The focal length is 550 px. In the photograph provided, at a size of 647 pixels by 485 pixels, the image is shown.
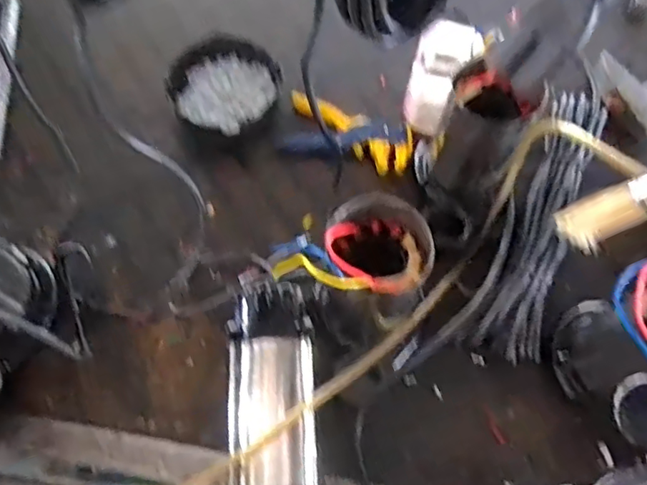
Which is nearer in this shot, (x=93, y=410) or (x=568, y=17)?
(x=568, y=17)

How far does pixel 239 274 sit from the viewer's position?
0.641 meters

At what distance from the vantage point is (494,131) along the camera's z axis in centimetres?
60.0

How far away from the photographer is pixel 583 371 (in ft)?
1.893

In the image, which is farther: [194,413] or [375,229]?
[194,413]

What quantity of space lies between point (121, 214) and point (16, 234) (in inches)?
5.01

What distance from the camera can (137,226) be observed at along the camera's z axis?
2.252 ft

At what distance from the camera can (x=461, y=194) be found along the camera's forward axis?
659 mm

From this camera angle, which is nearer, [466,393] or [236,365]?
[236,365]

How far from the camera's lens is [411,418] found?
1.920ft

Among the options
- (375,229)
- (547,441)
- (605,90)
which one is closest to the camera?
(375,229)

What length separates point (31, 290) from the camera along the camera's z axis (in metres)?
0.564

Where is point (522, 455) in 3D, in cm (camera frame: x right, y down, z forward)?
(20.5, 21.9, 58.0)

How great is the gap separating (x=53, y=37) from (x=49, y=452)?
21.32 inches

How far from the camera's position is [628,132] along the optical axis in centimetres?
73.1

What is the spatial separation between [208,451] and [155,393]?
8.6 cm

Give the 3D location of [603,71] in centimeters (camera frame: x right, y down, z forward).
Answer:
(36.9, -22.6, 75.6)

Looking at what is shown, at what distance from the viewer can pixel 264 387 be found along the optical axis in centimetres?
53.0

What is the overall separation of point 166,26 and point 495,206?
537 mm

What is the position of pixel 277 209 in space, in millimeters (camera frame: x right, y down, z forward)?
(-59, -41, 704)

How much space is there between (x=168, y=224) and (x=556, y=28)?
1.915 ft

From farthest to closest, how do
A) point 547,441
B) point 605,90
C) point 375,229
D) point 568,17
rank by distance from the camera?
point 605,90 → point 547,441 → point 375,229 → point 568,17

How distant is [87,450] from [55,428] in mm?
41
